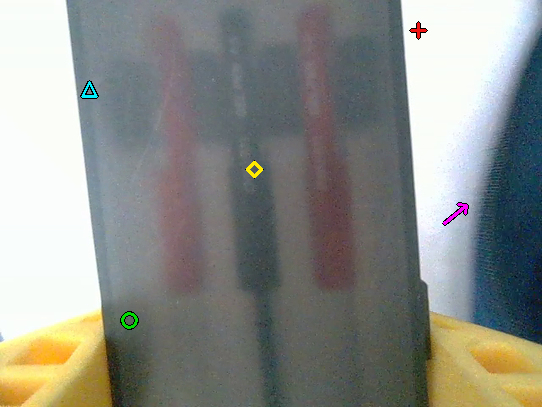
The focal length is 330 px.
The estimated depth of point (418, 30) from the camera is 20.1 cm.
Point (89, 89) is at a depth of 7.3 cm.
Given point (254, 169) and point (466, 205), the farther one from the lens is point (466, 205).
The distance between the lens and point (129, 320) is 7.4 cm.
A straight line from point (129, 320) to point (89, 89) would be 5.2 cm long.
